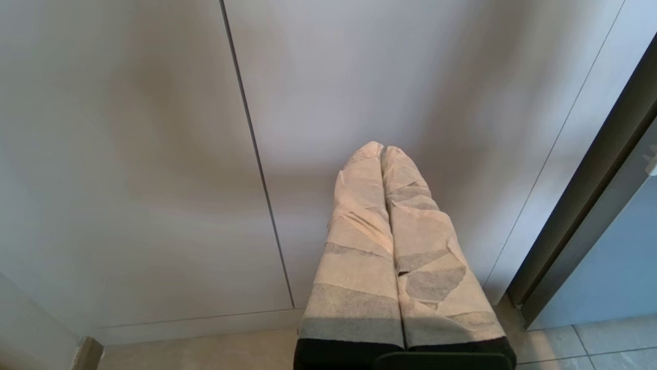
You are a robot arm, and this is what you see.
(1) Which of point column 549, row 285 and point column 338, row 53 is the camera farther from?
Solution: Point column 549, row 285 is farther.
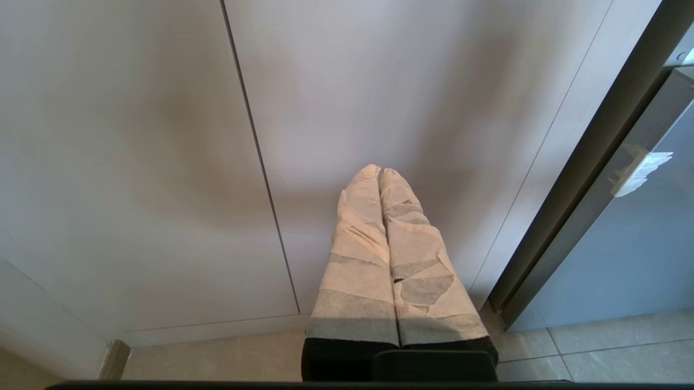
(2) Which of point column 130, row 300 and point column 673, row 167 is the camera farther from?
Solution: Point column 130, row 300 is farther.
